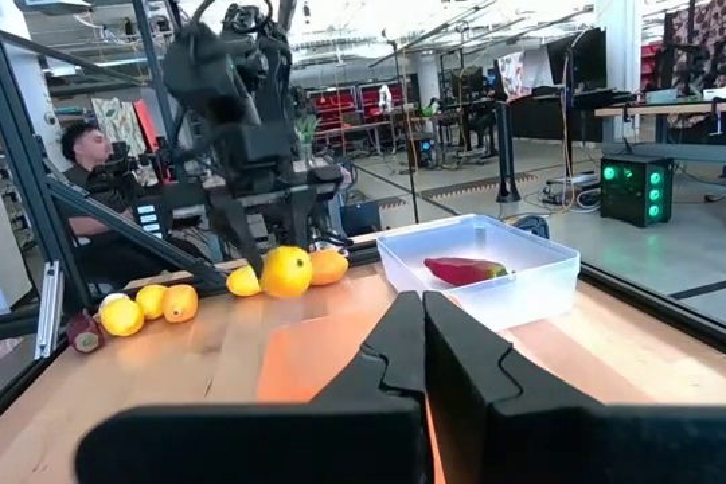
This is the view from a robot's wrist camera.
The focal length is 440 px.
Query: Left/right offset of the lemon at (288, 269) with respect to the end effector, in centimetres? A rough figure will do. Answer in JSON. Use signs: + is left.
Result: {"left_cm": 10}
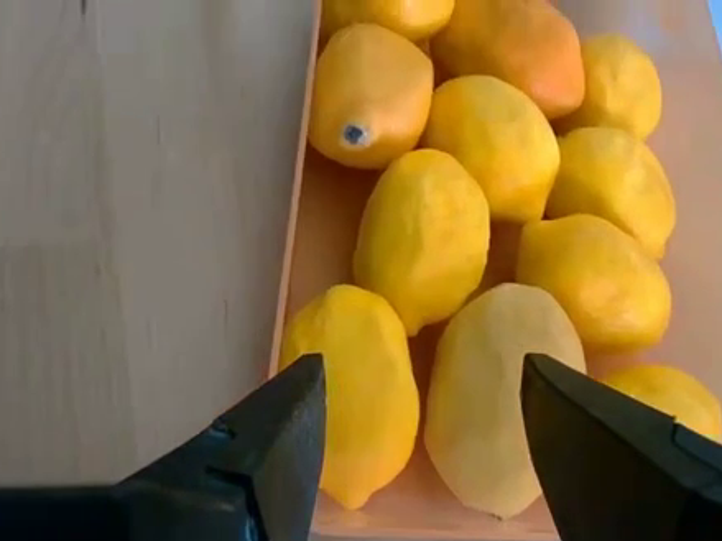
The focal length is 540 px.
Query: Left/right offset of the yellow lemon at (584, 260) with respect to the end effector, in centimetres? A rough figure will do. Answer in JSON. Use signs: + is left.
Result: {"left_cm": -7}
